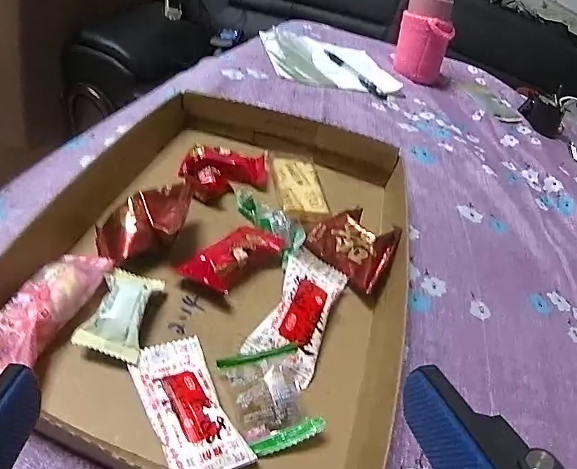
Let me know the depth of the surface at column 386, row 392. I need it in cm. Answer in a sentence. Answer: The range from the camera to the surface at column 386, row 392 is 19.2 centimetres.
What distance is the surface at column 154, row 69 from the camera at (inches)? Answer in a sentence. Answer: Along the camera's viewing axis, the surface at column 154, row 69 is 49.4 inches out.
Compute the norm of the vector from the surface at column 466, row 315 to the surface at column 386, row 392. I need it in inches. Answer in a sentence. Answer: The actual distance between the surface at column 466, row 315 and the surface at column 386, row 392 is close to 4.8 inches.
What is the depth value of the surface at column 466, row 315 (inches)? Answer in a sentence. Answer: The camera sees the surface at column 466, row 315 at a depth of 11.2 inches.
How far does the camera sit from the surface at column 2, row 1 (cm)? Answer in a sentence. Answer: From the lens, the surface at column 2, row 1 is about 92.7 centimetres away.
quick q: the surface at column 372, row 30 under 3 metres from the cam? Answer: yes
